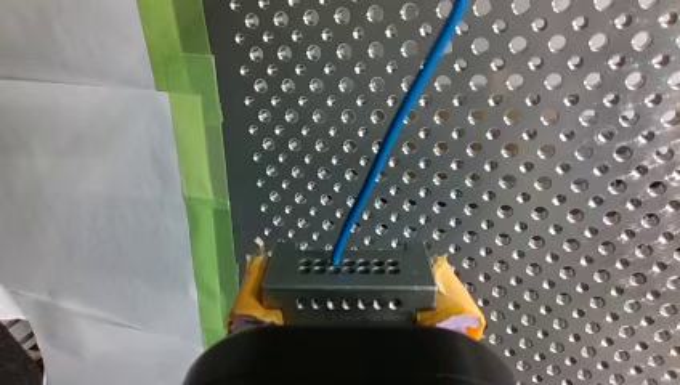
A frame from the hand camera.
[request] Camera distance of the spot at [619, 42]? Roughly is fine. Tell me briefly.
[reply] The depth is 25 cm.
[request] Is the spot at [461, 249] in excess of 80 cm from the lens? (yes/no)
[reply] No
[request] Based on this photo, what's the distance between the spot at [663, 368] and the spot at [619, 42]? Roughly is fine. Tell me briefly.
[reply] Straight line: 21 cm.
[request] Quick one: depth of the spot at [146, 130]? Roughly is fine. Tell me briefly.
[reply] 37 cm, roughly.
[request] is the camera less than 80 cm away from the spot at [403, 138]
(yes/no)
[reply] Yes
